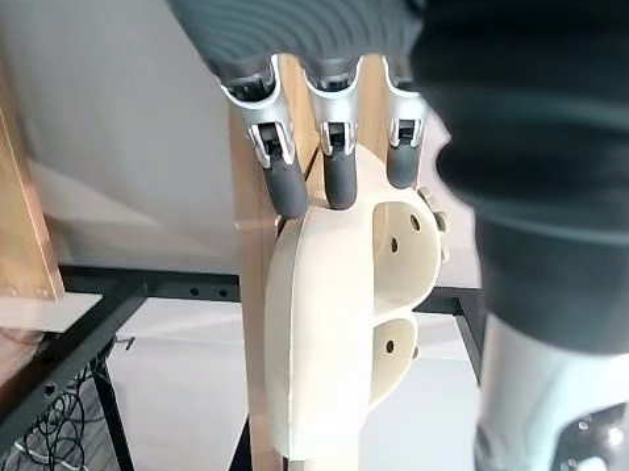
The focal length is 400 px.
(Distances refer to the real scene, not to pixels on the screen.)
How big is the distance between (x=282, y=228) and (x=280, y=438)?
0.080 m

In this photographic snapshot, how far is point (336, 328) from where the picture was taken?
0.137 m

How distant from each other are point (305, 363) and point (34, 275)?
0.373 metres

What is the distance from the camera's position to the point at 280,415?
0.471 ft

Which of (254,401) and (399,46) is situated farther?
(254,401)

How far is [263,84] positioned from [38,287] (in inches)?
16.05

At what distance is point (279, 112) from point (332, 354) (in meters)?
0.081

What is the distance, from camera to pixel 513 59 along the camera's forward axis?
4.8cm

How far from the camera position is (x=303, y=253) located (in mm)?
137

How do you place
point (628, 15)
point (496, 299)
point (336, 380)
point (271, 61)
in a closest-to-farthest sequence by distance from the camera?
1. point (628, 15)
2. point (496, 299)
3. point (271, 61)
4. point (336, 380)

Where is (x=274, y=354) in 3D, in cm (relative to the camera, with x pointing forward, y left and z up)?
(14.0, 1.4, -4.3)

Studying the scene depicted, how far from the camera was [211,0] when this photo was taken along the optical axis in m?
0.065

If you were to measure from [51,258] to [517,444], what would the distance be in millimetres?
446

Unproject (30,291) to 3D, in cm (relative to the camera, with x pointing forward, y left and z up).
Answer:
(40.8, 27.2, -5.6)

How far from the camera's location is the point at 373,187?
0.541 feet

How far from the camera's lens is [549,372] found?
2.27 inches

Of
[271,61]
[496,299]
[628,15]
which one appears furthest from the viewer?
[271,61]

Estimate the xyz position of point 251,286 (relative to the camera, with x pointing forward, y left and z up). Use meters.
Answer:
(0.157, 0.024, -0.020)

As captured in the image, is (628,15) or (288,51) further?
(288,51)

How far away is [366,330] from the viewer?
142 mm

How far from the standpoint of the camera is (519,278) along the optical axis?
0.195 feet

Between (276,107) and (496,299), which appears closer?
(496,299)

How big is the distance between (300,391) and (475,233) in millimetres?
97
